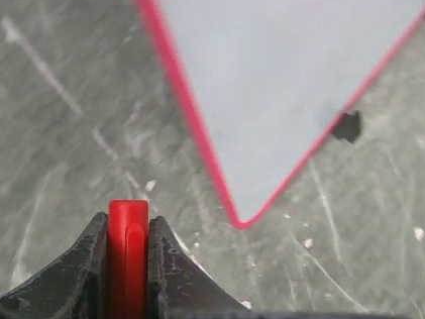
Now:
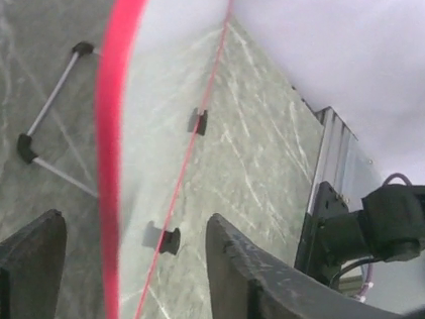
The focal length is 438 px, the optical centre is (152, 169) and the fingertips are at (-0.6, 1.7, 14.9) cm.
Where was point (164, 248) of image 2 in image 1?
[341, 134]
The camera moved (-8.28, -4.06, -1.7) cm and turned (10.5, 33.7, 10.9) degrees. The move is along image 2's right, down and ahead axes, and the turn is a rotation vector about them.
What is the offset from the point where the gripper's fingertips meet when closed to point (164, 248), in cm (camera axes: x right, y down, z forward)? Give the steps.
In image 1: (341, 134)
Lens distortion: small
Without the rotation = (341, 134) rotated by (-10.5, -33.7, -10.9) degrees = (71, 207)
Disparity in x = 71 - 164 = -93 px
Pixels from centre = 71 - 152 = -81 px
Depth = (focal length * move right - pixels from centre * move ahead) / disparity = (438 * (-8.28) - (-81) * (-1.7)) / (-93) = (-3626.64 - 137.7) / (-93) = -3764.34 / (-93) = 40.5 cm
Right of the camera = (x - centre x) * depth / focal length = (164 - 152) * 40.5 / 438 = 1.1 cm
Down from the camera = (y - centre y) * depth / focal length = (248 - 169) * 40.5 / 438 = 7.3 cm
From the fingertips = (right, down, depth) - fingertips = (1.1, 7.3, 40.5) - (-0.6, 1.7, 14.9) = (1.7, 5.6, 25.6) cm
If I closed now, would that point be between the fingertips? no
